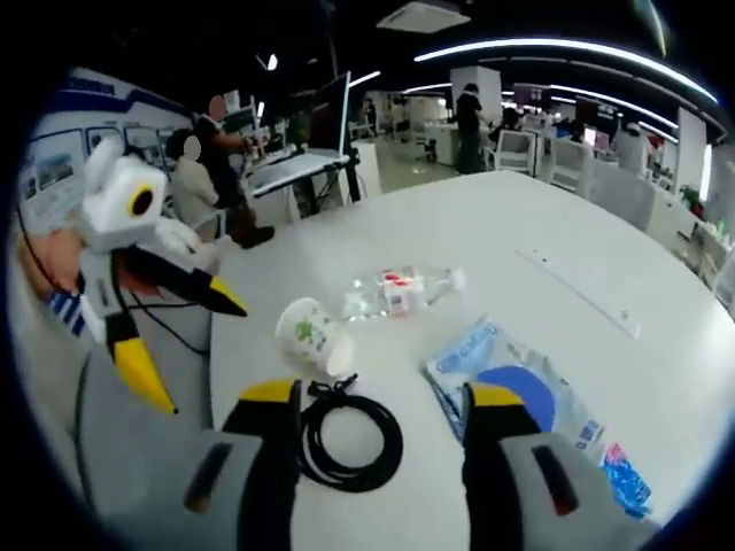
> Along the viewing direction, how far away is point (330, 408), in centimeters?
approximately 22.3 cm
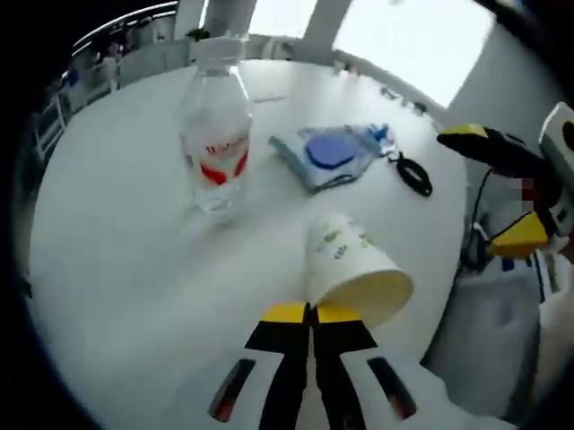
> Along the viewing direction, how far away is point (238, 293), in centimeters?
approximately 16.3 cm
